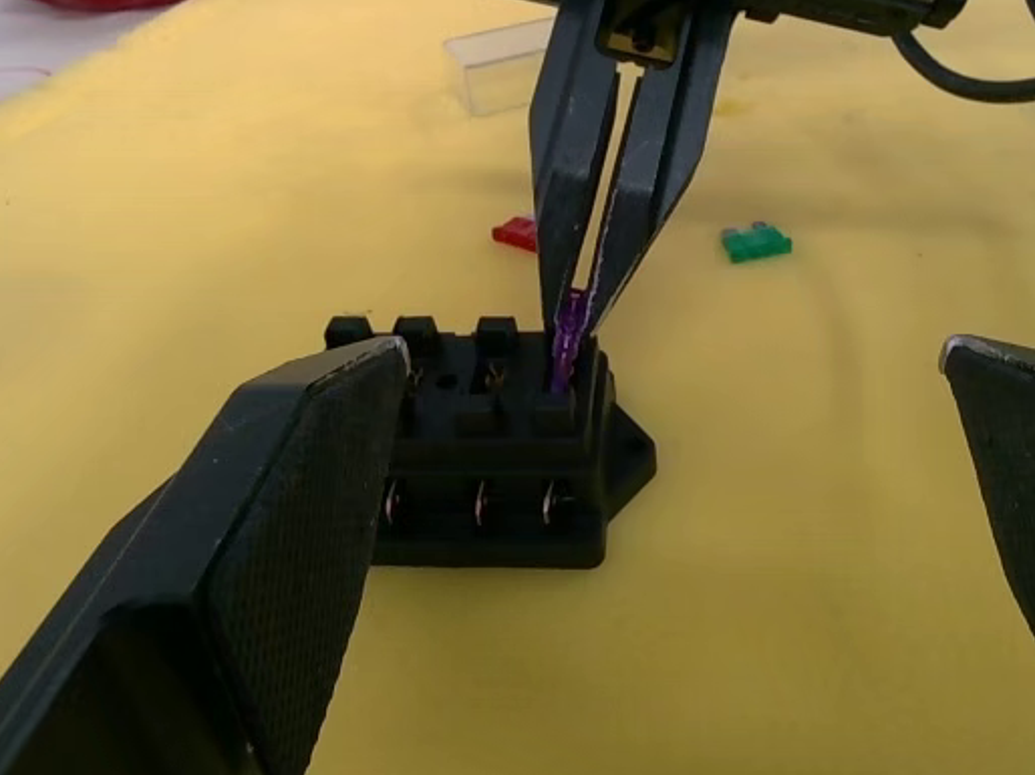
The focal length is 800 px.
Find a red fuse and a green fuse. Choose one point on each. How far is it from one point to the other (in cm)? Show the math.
Red fuse: at (516, 232), depth ≈ 24.6 cm
Green fuse: at (758, 242), depth ≈ 23.2 cm
Difference across the image ≈ 7.2 cm
Depth difference = 24.6 - 23.2 = 1.4 cm
Total distance = sqrt(difference across the image^2 + depth difference^2) = sqrt(7.2^2 + 1.4^2) = 7.3 cm
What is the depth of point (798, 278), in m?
0.222
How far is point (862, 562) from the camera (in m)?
0.148
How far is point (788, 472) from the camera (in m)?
0.168
